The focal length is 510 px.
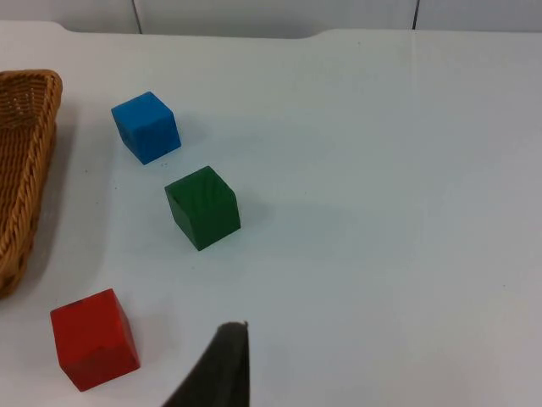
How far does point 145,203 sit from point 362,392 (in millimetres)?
287

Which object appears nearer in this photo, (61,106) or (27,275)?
(27,275)

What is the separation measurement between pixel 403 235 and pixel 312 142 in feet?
0.53

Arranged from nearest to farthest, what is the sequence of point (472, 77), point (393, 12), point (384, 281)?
1. point (384, 281)
2. point (472, 77)
3. point (393, 12)

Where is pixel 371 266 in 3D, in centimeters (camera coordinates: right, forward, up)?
(9.3, 47.2, -4.4)

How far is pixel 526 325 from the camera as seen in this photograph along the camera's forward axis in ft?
1.40

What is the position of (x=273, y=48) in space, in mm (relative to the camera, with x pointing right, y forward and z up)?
(4, 716, 234)

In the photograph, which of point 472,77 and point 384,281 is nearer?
point 384,281

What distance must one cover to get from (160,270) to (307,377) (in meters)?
0.17

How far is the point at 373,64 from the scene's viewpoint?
67.9 cm

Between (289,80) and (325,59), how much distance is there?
2.63 inches

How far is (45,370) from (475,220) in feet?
1.33

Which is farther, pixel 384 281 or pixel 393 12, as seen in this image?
pixel 393 12

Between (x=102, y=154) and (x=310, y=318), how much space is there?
313mm

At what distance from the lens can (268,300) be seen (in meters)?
0.45

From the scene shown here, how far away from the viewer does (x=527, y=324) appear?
0.43m

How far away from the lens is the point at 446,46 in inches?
27.50

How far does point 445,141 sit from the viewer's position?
576 millimetres

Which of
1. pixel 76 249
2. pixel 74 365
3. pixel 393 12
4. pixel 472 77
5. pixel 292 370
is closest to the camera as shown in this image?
pixel 74 365

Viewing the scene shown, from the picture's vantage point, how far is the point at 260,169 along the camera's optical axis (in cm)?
56.3

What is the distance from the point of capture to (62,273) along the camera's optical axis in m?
0.49

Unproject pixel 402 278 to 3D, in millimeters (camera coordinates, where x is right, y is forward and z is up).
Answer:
(118, 462, -54)

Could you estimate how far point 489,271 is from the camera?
1.516ft
